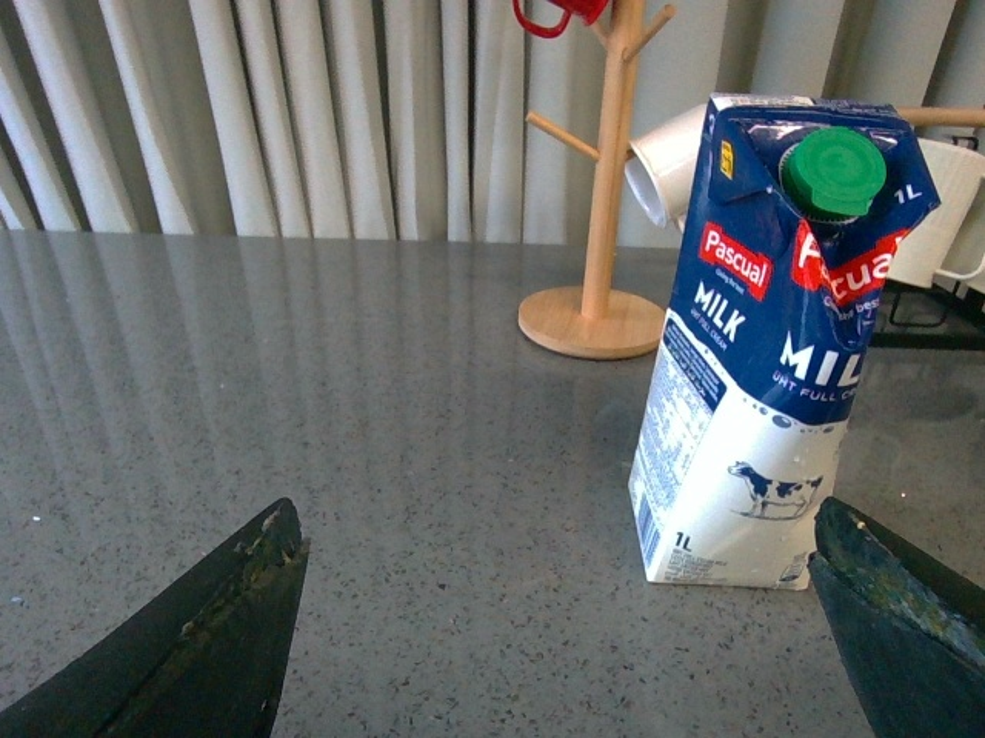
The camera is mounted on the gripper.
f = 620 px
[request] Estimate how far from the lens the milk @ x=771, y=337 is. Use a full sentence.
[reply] In camera coordinates, the milk @ x=771, y=337 has a depth of 21 centimetres.
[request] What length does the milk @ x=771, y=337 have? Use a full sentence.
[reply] From one end to the other, the milk @ x=771, y=337 is roughly 20 centimetres.
